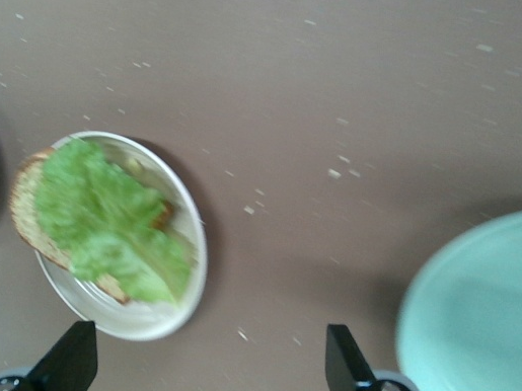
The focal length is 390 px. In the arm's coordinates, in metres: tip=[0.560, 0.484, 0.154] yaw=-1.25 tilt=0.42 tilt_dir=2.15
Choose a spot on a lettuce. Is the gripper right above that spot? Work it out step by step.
Lettuce: pixel (97, 213)
Going straight down, the gripper lands at: (305, 224)
Error right in the picture ≈ -0.168 m
Error up in the picture ≈ 0.004 m
Picture right, in the arm's axes = (cos(yaw), sin(yaw)) = (cos(-1.25), sin(-1.25)) = (0.315, -0.949)
Picture up, in the arm's axes = (-sin(yaw), cos(yaw)) = (0.949, 0.315)
Move = error right × picture right + error up × picture up = -0.168 × (0.315, -0.949) + 0.004 × (0.949, 0.315) = (-0.049, 0.161) m
Target = tip + move = (0.560, 0.484) + (-0.049, 0.161) = (0.511, 0.645) m
Distance to move = √((-0.049)² + 0.161²) = 0.168 m
Lined up (within 0.02 m)? 0.168 ≥ 0.02, so no
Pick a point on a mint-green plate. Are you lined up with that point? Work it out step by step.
Mint-green plate: pixel (479, 324)
Going straight down, the gripper lands at: (305, 224)
Error right in the picture ≈ 0.125 m
Error up in the picture ≈ -0.056 m
Picture right, in the arm's axes = (cos(yaw), sin(yaw)) = (cos(-1.25), sin(-1.25)) = (0.315, -0.949)
Picture up, in the arm's axes = (-sin(yaw), cos(yaw)) = (0.949, 0.315)
Move = error right × picture right + error up × picture up = 0.125 × (0.315, -0.949) + (-0.056) × (0.949, 0.315) = (-0.014, -0.136) m
Target = tip + move = (0.560, 0.484) + (-0.014, -0.136) = (0.546, 0.348) m
Distance to move = √((-0.014)² + (-0.136)²) = 0.137 m
Lined up (within 0.02 m)? 0.137 ≥ 0.02, so no
